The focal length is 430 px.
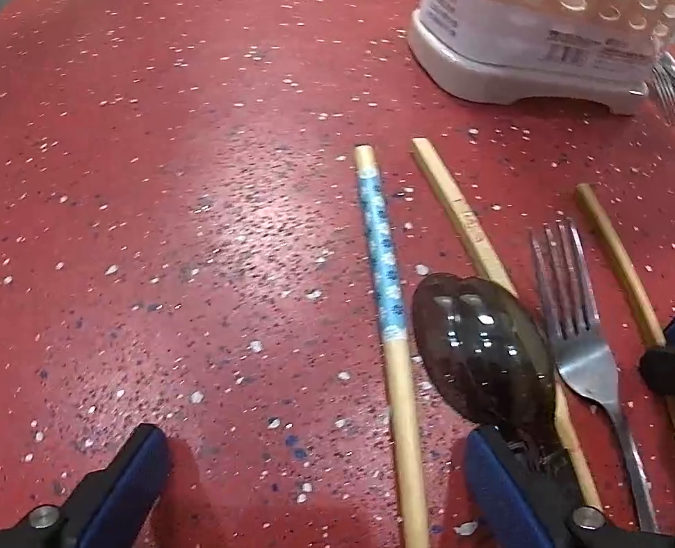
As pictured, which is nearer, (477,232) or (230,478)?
(230,478)

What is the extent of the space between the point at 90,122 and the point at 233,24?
0.11 m

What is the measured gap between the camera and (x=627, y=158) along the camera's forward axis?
19.3 cm

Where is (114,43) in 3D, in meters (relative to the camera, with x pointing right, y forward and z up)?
(-0.146, 0.231, 0.160)

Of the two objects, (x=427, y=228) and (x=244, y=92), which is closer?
(x=427, y=228)

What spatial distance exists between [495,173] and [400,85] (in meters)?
0.07

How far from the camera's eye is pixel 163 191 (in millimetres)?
161

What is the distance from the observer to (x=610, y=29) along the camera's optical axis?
0.16 m

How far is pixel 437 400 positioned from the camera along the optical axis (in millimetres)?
124

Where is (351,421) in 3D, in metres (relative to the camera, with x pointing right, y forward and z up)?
(0.004, 0.119, -0.043)

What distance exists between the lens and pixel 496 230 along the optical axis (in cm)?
15.9

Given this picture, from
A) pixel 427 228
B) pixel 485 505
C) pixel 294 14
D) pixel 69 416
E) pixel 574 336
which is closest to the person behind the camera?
pixel 485 505

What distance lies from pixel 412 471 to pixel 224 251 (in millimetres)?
95

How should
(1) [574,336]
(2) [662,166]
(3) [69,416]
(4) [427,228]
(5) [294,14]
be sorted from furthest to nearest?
(5) [294,14] > (2) [662,166] > (4) [427,228] > (1) [574,336] > (3) [69,416]

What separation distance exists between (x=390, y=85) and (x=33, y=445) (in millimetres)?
220

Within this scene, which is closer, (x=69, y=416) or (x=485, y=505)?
(x=485, y=505)

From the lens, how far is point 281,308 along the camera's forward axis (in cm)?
13.7

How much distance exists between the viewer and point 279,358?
128mm

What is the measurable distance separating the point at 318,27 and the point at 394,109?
0.09 metres

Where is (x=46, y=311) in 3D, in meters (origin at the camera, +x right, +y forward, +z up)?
(-0.107, 0.132, -0.012)

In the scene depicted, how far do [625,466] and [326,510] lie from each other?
0.339 feet

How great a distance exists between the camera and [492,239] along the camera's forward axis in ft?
0.51

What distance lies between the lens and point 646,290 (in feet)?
0.49
